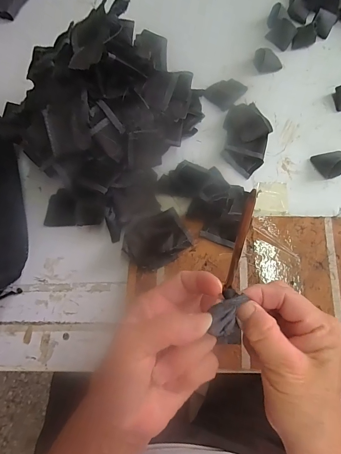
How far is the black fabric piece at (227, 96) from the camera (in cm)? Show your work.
Endpoints: (212, 103), (236, 80)
Real span ≈ 5.1 cm
Apparent span = sqrt((236 - 212)^2 + (103 - 80)^2) = 33 px
Focal length ≈ 300 px
Distance from the camera = focal length * real span / apparent span = 300 * 5.1 / 33 = 46.4 cm
